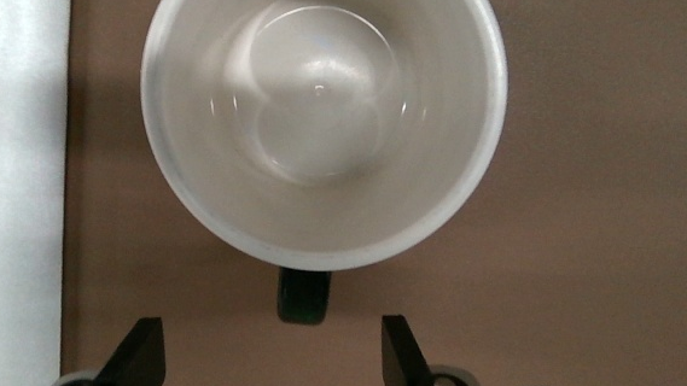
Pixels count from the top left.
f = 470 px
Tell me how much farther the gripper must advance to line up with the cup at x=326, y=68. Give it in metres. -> 0.048 metres
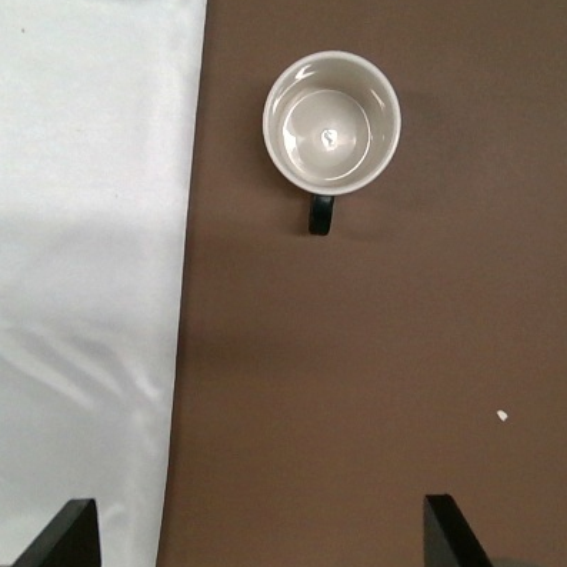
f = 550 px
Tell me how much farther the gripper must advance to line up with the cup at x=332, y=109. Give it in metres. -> 0.315 metres
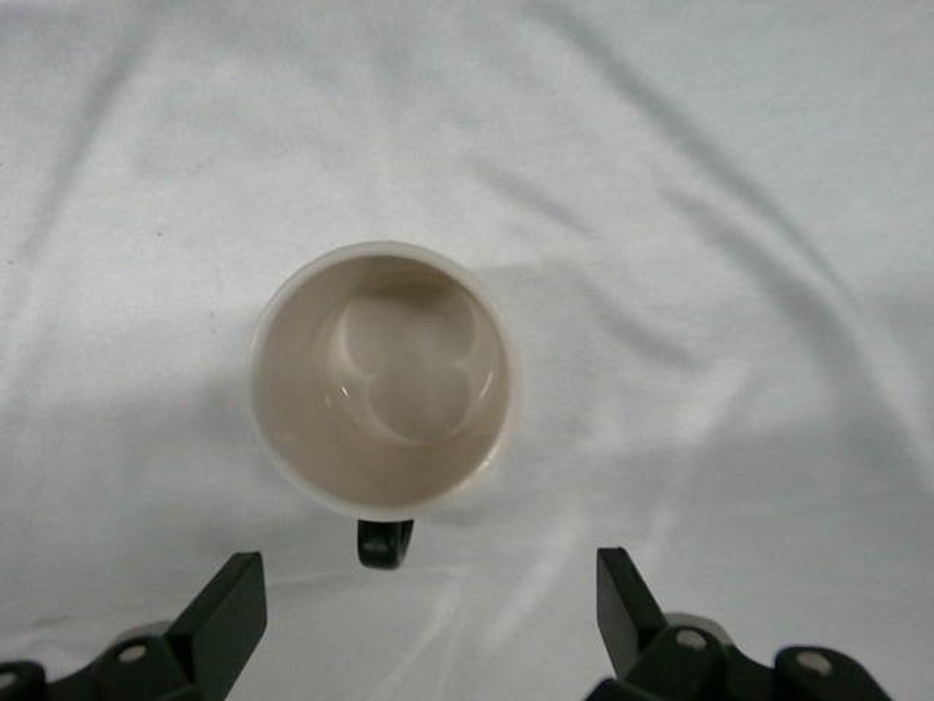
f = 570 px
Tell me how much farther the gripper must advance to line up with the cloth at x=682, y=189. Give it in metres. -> 0.109 metres
